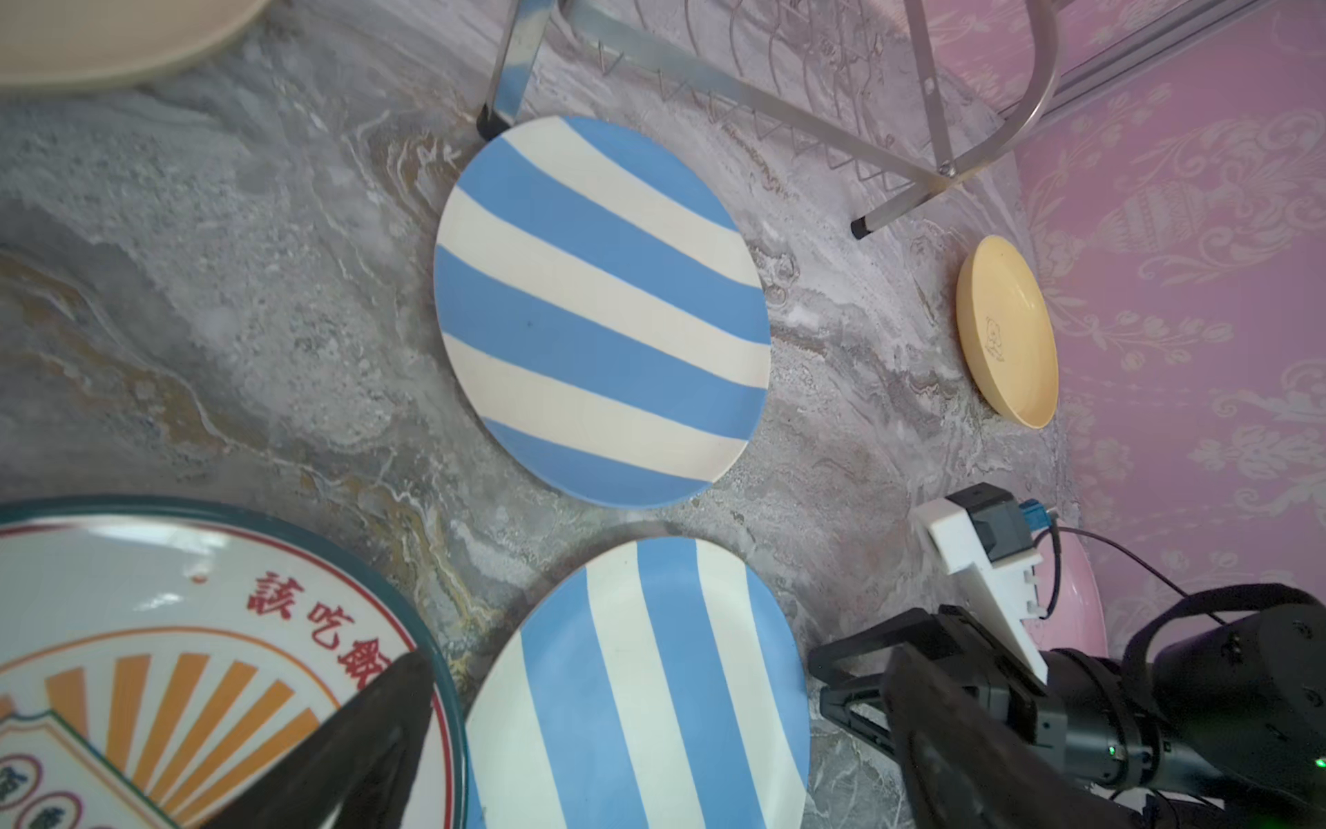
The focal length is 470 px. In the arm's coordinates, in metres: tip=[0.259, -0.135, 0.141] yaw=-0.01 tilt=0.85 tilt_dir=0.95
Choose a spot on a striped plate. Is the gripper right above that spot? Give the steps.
Striped plate: at (605, 315)
Going straight down, the gripper lands at: (484, 586)
Error right in the image ≈ 0.054 m
Error up in the image ≈ 0.127 m
Image right, in the arm's axes = (cos(yaw), sin(yaw)) = (cos(-0.01), sin(-0.01)) = (1.000, -0.010)
Image up, in the arm's axes = (-sin(yaw), cos(yaw)) = (0.010, 1.000)
Move = error right × image right + error up × image up = 0.054 × (1.000, -0.010) + 0.127 × (0.010, 1.000) = (0.055, 0.126) m
Target = tip + move = (0.259, -0.135) + (0.055, 0.126) = (0.314, -0.009) m
Distance to move = √(0.055² + 0.126²) = 0.137 m
Lined up (within 0.02 m)? 0.137 ≥ 0.02, so no
